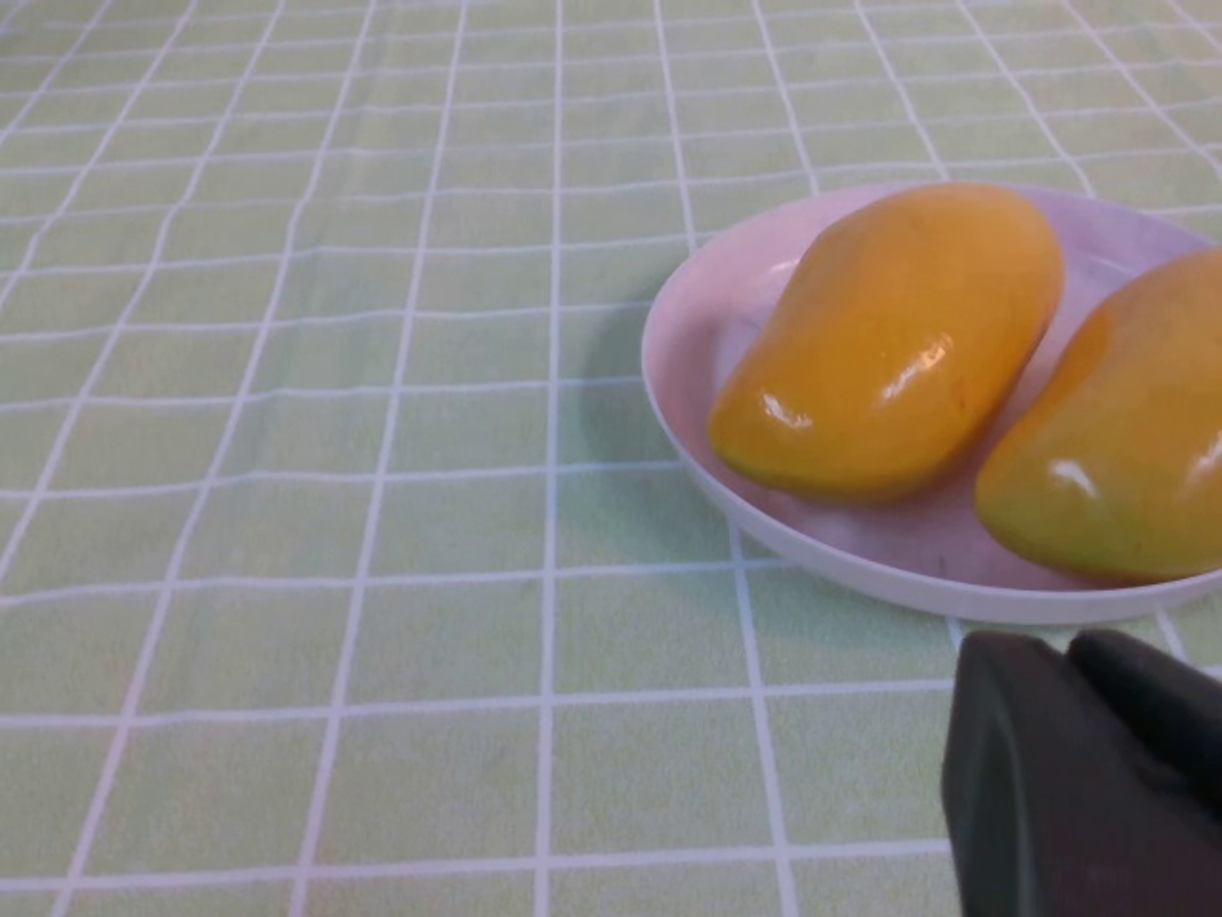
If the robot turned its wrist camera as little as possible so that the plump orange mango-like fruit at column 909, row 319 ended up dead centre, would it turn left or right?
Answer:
right
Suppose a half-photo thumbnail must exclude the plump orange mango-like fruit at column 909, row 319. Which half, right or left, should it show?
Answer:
left
